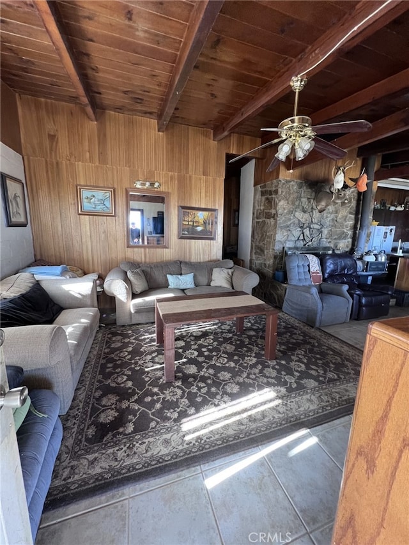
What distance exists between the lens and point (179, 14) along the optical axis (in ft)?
5.74

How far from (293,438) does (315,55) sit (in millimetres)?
3029

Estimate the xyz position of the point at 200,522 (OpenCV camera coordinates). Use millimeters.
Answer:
(-19, 1175, 1072)

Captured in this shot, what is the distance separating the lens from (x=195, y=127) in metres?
3.93

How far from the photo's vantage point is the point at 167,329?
2008 millimetres

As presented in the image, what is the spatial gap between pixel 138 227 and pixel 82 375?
2.46m

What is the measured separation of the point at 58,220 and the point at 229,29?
10.2ft

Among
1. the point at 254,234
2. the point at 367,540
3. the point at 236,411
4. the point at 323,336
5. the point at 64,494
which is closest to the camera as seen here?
the point at 367,540

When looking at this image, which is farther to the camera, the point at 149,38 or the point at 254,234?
the point at 254,234

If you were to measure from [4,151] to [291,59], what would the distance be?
10.7 ft

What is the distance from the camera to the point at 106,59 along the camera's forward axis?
2.28 metres

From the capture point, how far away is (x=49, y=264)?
331 centimetres

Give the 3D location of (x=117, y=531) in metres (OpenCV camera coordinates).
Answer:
(-0.39, 1.17, 1.03)

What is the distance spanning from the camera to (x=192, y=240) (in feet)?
13.9

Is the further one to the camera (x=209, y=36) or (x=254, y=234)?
(x=254, y=234)

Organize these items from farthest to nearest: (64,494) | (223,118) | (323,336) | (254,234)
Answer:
1. (254,234)
2. (223,118)
3. (323,336)
4. (64,494)

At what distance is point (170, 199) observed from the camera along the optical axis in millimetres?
3988

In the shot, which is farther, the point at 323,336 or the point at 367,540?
the point at 323,336

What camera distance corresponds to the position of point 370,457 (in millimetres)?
639

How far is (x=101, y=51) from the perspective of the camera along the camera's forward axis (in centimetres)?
216

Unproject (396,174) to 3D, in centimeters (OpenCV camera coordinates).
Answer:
(383, -195, 455)

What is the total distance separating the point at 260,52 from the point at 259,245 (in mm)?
3057

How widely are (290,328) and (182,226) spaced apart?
2466 millimetres
